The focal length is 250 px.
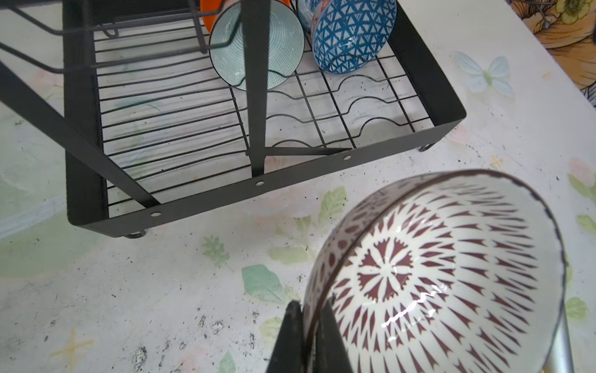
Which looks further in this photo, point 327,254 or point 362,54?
point 362,54

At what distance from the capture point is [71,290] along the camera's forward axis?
0.262 meters

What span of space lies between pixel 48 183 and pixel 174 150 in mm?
130

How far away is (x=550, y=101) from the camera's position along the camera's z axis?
40.6cm

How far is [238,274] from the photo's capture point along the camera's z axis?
0.280 meters

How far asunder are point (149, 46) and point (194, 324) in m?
0.332

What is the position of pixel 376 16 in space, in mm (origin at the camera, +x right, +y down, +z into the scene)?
(109, -220, 334)

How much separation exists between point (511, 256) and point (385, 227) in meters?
0.057

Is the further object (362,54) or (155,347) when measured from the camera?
(362,54)

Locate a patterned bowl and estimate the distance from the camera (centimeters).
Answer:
(437, 282), 13.9 centimeters

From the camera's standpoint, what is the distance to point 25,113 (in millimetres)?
110

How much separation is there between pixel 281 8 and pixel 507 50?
17.37 inches

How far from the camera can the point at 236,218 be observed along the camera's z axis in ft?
0.976

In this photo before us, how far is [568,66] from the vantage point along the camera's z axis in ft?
1.565

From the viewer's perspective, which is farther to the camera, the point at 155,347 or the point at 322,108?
the point at 322,108

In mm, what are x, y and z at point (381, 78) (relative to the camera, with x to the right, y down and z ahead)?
(124, -150, 362)

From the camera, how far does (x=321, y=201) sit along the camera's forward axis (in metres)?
0.313

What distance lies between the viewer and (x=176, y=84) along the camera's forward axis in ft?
1.104
